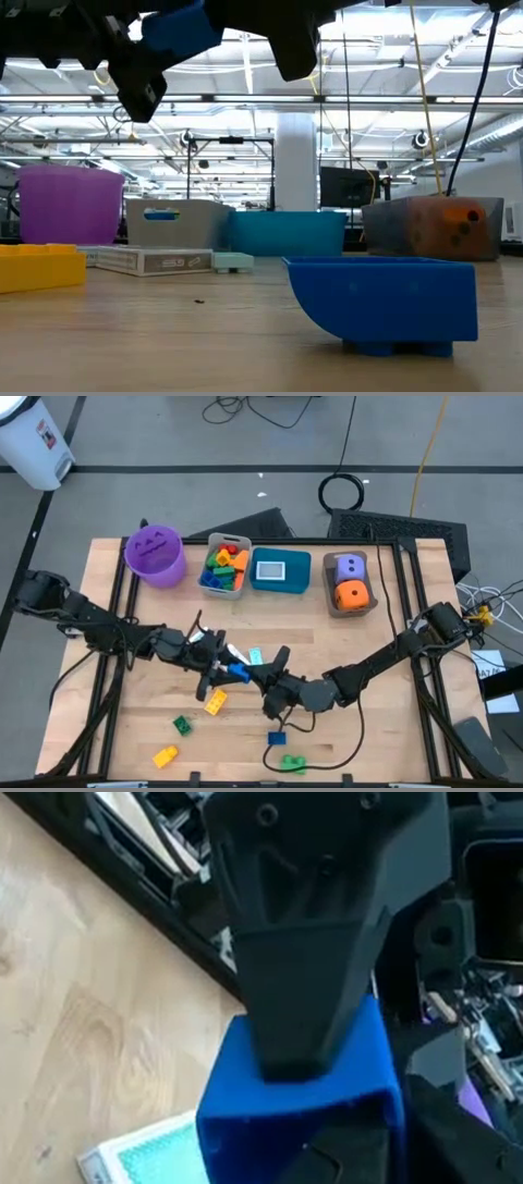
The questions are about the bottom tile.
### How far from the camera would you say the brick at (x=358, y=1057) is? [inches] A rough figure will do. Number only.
4

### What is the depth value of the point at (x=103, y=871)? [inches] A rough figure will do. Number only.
18

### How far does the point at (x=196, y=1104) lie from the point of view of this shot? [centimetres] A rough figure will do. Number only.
41

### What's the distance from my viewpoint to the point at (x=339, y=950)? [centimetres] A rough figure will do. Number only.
11

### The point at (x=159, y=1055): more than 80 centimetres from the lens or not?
no

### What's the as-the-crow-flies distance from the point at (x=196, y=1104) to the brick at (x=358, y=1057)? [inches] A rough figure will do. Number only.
13

